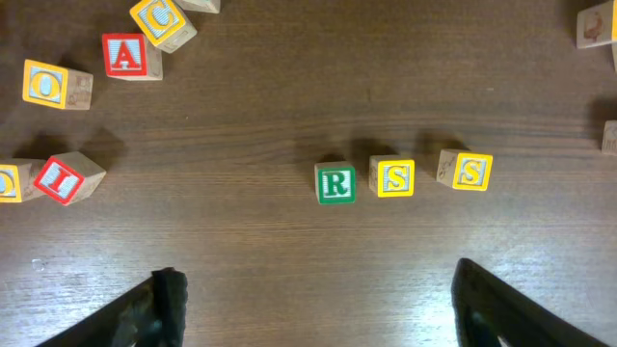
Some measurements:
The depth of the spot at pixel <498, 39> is 270 millimetres.
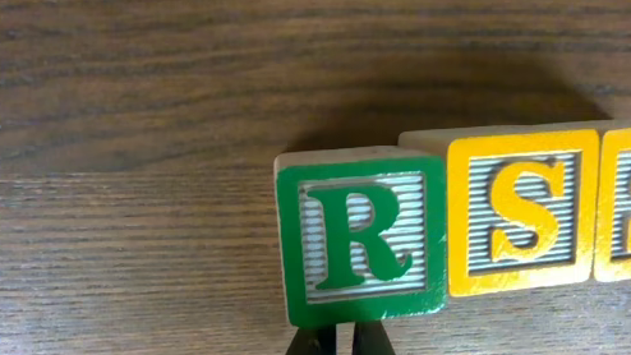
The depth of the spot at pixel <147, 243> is 101 millimetres.
